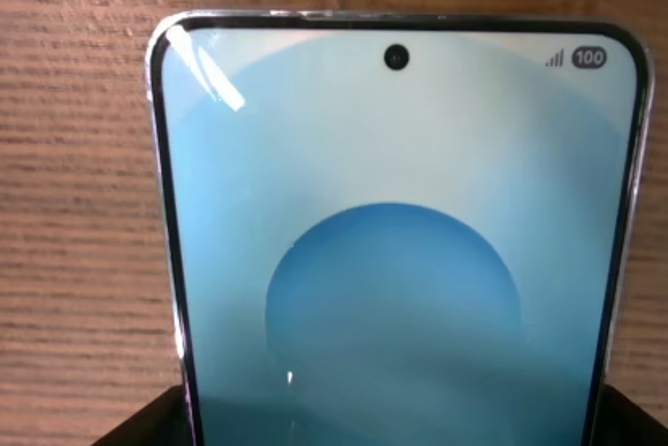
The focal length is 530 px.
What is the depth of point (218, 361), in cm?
8.5
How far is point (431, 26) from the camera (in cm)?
7.0
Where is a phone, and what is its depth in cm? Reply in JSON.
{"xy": [399, 152], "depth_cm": 7.4}
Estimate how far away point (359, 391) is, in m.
0.086
